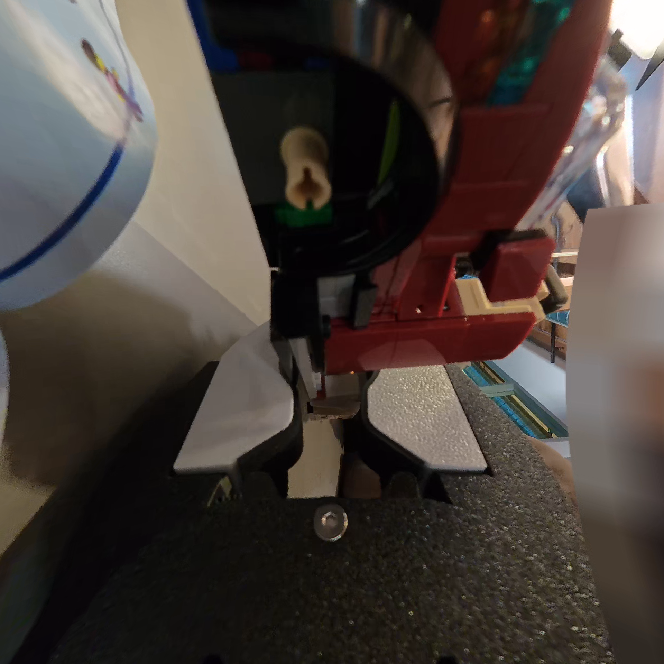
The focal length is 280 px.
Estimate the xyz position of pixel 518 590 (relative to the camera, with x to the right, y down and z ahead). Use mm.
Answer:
(28, 39, 42)

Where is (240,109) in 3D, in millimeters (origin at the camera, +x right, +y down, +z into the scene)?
(-13, -32, 40)

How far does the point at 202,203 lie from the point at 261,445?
120 millimetres

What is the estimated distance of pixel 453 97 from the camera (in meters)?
0.039

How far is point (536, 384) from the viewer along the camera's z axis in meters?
3.143

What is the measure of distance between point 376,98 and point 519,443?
0.252ft

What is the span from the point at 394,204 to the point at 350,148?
0.47 inches

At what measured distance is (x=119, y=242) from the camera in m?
0.085

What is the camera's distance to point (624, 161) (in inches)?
10.64

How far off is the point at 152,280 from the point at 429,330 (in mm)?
91

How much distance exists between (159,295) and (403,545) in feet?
0.331

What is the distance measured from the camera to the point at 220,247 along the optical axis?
0.473 feet

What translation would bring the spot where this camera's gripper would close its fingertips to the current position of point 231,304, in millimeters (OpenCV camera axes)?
(-52, -5, 4)

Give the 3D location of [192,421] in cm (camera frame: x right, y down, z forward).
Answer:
(-3.6, 2.3, 7.3)

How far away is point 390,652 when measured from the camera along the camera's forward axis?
37 millimetres

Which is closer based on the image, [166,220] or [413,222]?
[413,222]

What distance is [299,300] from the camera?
0.061 meters

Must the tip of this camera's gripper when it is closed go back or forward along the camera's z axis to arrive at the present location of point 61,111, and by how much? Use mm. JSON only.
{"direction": "back", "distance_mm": 105}

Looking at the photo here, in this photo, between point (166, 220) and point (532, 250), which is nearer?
point (532, 250)

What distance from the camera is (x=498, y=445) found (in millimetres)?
67

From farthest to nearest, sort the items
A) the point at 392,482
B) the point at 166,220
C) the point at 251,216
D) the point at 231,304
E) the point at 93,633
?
the point at 251,216 → the point at 231,304 → the point at 166,220 → the point at 392,482 → the point at 93,633

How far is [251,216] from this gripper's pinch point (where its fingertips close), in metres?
0.101

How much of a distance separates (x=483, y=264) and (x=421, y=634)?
0.212 feet

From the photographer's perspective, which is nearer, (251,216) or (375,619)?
(375,619)

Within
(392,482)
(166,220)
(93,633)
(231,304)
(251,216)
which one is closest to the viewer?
(93,633)

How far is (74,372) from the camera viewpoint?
0.067 metres

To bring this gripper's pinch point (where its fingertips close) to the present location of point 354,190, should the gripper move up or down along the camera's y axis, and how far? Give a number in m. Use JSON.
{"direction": "up", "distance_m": 0.016}
